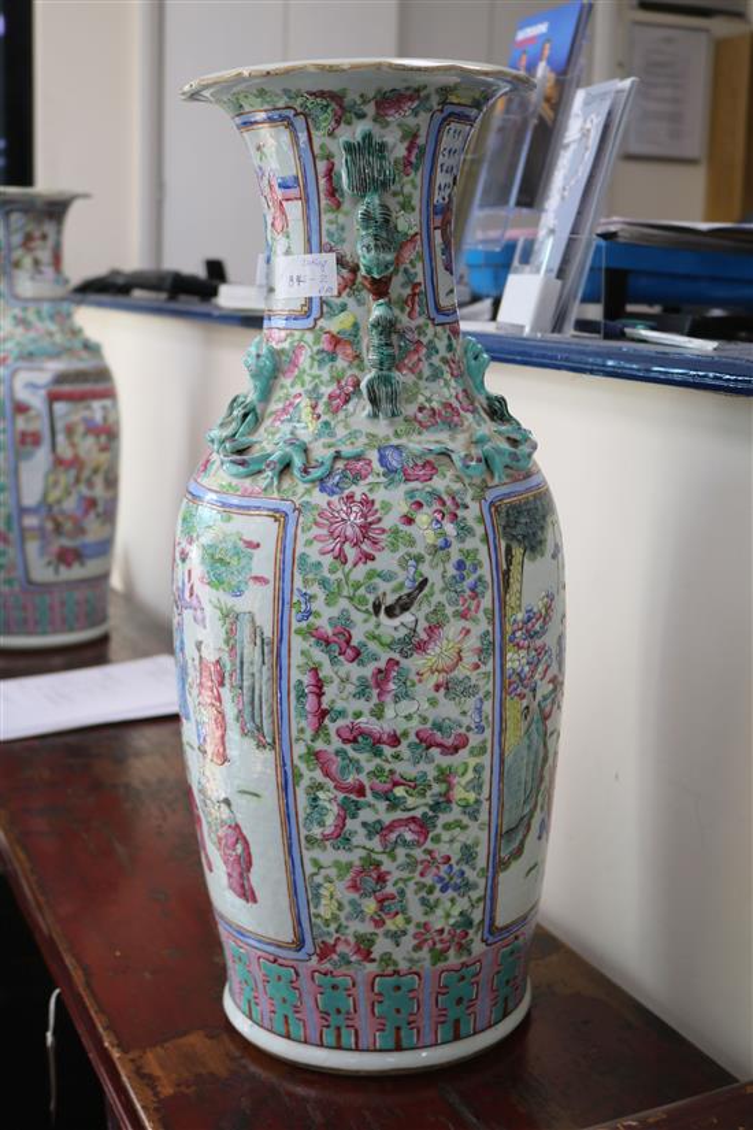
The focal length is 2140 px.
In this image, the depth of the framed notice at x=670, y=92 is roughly 192.4 in.
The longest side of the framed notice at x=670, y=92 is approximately 11.8 in.
